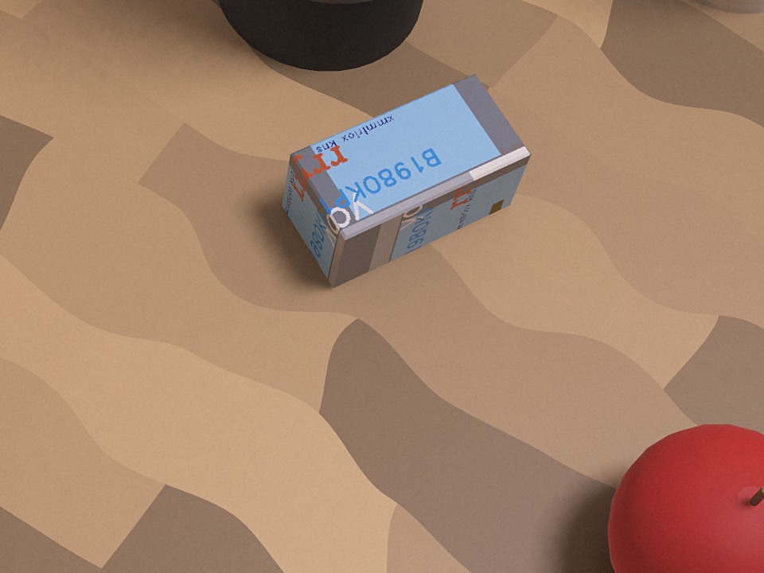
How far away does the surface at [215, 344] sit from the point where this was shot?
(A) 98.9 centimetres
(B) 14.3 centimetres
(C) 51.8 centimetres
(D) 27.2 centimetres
C
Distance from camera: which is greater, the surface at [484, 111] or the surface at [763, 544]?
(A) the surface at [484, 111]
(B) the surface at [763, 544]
A
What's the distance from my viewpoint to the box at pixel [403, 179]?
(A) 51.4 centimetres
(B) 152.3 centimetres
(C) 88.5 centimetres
A
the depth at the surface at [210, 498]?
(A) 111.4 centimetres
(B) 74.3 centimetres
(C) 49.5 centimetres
C
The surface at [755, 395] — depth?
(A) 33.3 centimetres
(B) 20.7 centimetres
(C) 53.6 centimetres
C
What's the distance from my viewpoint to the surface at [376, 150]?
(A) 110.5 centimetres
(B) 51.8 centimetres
B
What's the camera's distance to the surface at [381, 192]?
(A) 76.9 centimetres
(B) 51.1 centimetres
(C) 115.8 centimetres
B
